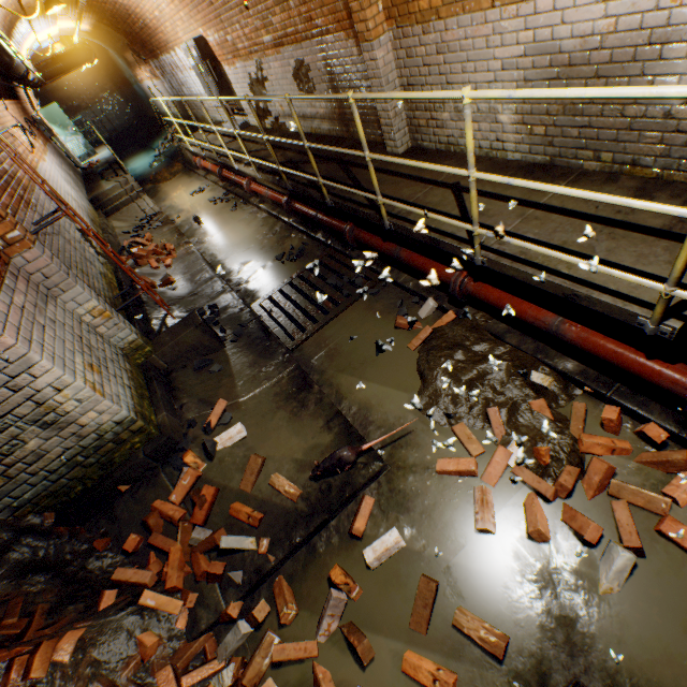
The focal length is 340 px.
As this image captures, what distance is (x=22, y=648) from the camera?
2135 mm

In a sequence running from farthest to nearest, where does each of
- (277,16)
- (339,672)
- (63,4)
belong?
(63,4)
(277,16)
(339,672)

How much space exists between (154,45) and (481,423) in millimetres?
14632

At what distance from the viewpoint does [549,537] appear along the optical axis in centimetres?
232

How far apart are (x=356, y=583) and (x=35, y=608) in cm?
233

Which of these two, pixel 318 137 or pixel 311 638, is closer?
pixel 311 638

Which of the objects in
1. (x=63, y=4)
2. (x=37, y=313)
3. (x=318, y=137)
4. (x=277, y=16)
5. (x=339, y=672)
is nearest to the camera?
(x=339, y=672)

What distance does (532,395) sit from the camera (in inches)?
119

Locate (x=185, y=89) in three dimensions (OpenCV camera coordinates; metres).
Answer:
(-5.32, -8.53, 11.55)

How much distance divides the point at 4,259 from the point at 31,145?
21.3 ft

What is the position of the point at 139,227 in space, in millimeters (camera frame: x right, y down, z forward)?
(-5418, -3086, 9102)

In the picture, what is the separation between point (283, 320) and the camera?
4.88 metres

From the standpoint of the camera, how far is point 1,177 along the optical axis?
4.37 metres

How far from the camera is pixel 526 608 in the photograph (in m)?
2.20

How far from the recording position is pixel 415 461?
3.03m

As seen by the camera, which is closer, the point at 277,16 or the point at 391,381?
the point at 391,381

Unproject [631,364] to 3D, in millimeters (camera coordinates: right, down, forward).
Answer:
(2058, 149, 2453)

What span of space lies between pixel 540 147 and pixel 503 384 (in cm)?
238

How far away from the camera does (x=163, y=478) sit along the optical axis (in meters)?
3.28

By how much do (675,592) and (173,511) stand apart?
368 cm

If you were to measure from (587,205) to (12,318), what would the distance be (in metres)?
4.57

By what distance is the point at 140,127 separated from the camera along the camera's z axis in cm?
2105

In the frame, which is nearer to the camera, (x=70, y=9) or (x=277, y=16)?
(x=277, y=16)
